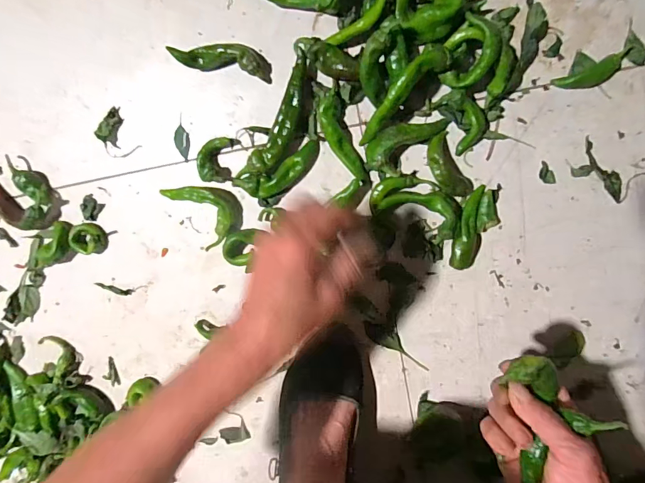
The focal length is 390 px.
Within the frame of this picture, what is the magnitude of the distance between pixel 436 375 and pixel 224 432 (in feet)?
0.872

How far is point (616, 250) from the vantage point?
40.2cm

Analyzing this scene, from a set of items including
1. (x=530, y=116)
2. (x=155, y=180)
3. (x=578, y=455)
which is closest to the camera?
(x=578, y=455)

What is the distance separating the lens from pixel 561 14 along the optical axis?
372 millimetres

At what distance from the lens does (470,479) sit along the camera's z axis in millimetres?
477

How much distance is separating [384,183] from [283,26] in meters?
0.191

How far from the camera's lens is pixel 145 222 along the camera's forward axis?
451mm

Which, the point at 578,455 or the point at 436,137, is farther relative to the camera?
the point at 436,137

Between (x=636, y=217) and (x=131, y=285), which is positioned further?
(x=131, y=285)

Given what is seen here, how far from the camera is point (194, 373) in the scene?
0.270 meters

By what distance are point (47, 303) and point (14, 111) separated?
8.93 inches

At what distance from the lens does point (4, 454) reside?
528mm

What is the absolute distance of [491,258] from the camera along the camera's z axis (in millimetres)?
416

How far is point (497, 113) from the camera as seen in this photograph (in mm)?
388

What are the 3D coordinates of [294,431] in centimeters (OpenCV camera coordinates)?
(-3.0, 20.7, 43.7)

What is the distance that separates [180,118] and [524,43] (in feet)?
1.183

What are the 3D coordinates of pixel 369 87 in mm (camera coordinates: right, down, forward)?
(45, -148, 373)

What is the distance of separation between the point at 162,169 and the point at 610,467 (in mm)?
601

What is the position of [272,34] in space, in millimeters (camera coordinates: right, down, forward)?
(-51, -215, 401)

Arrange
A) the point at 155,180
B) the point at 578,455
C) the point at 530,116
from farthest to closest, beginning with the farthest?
the point at 155,180 > the point at 530,116 > the point at 578,455

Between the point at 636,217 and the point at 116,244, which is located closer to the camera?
the point at 636,217

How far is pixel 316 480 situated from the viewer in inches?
16.16

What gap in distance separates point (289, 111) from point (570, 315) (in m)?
0.367
